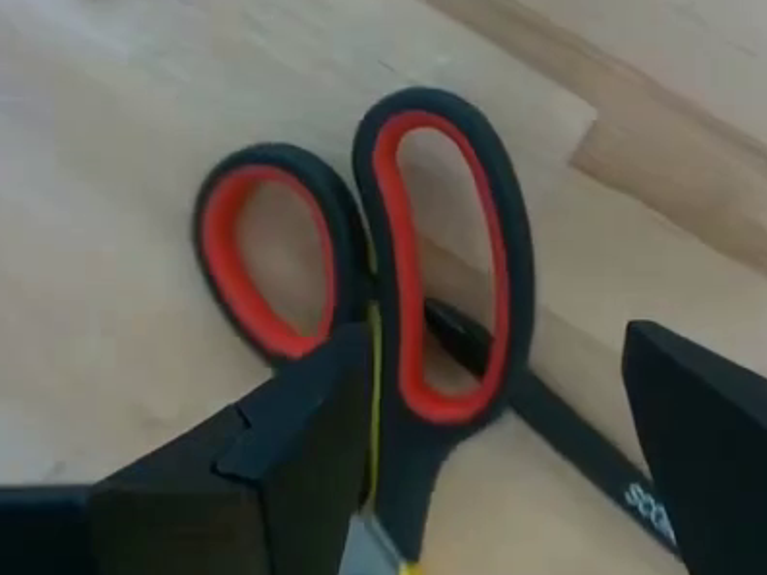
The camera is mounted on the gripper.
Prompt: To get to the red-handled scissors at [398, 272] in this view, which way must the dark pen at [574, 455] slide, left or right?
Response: Left.

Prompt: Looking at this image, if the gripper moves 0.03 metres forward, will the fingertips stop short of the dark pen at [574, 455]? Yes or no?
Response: No.

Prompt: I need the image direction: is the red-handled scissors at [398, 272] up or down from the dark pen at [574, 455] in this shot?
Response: Up.

